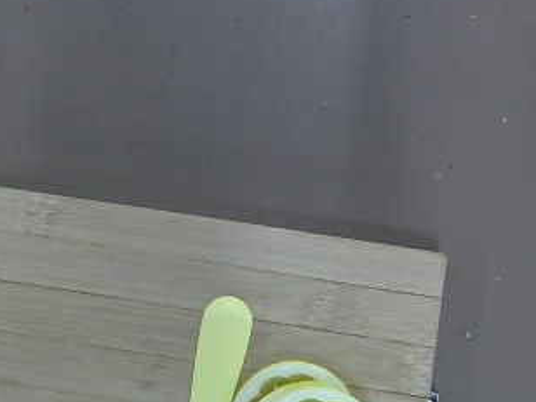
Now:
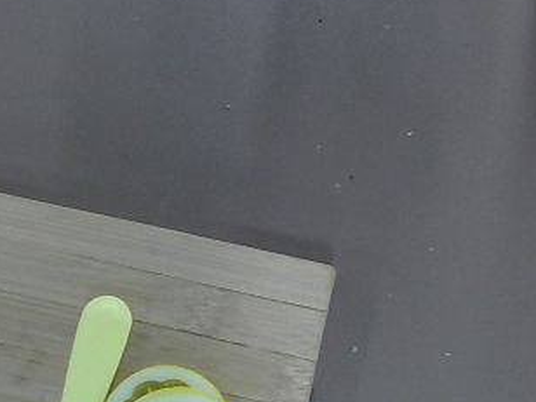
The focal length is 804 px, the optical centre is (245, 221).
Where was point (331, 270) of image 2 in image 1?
[442, 257]
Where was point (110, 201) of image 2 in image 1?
[216, 204]
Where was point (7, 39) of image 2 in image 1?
[104, 53]
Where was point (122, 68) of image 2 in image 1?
[219, 74]
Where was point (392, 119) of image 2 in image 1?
[486, 106]
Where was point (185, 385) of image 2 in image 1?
[310, 379]
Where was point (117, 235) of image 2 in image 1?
[230, 237]
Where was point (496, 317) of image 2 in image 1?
out of view
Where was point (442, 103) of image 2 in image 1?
[534, 87]
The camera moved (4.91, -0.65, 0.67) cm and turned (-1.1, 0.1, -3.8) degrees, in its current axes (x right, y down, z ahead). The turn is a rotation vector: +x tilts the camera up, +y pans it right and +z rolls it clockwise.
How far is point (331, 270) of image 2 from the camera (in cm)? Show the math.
Match in image 1: (442, 257)
Lens distortion: small
Without the rotation = (442, 257) rotated by (1.1, -0.1, 3.8) degrees = (438, 254)
Shift in x = 438 - 331 = 107 px
Pixels from centre = 438 - 245 = 193 px
Depth = (focal length * move right - pixels from centre * move ahead) / shift = (804 * 4.91 - 193 * 0.67) / 107 = (3947.64 - 129.31) / 107 = 3818.33 / 107 = 35.7 cm
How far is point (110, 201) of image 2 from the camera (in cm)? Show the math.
Match in image 1: (216, 204)
Lens distortion: small
Without the rotation = (216, 204) rotated by (1.1, -0.1, 3.8) degrees = (216, 187)
Shift in x = 216 - 110 = 106 px
Pixels from centre = 216 - 245 = -29 px
Depth = (focal length * move right - pixels from centre * move ahead) / shift = (804 * 4.91 - (-29) * 0.67) / 106 = (3947.64 - (-19.43)) / 106 = 3967.07 / 106 = 37.4 cm
